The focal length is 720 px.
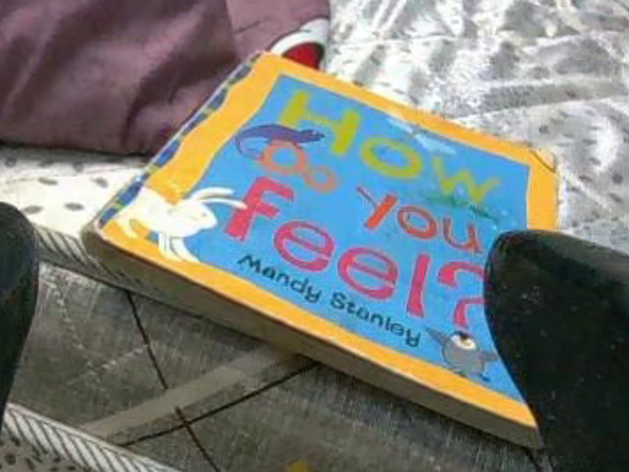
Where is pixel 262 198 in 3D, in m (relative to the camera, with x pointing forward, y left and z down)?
(0.287, 0.021, -0.015)

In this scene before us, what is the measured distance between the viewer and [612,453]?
78 millimetres

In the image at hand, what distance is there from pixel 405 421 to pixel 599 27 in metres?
0.431

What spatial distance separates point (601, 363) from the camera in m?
0.079

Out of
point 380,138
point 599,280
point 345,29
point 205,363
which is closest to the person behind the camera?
point 599,280

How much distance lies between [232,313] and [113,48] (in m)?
0.137

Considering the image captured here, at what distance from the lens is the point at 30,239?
95 millimetres

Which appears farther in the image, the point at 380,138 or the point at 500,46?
the point at 500,46

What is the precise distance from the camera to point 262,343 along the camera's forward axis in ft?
0.827

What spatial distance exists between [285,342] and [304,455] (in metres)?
0.043

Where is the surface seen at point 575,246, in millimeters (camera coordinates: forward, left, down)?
(93, -32, 1)

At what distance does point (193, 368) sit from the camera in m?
0.257

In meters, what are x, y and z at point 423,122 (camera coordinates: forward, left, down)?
(0.375, -0.054, -0.058)

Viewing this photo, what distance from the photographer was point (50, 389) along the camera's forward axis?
0.271 m

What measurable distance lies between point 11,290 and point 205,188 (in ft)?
0.650

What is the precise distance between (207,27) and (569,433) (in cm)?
29.0

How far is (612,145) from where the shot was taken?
0.418 meters

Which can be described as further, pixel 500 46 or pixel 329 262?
pixel 500 46

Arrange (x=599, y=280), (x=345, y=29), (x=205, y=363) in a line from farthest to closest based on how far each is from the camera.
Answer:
1. (x=345, y=29)
2. (x=205, y=363)
3. (x=599, y=280)

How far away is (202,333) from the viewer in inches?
10.05

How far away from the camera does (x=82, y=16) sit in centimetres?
29.2

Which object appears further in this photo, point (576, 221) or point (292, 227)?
point (576, 221)

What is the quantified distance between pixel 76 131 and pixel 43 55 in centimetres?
3.6
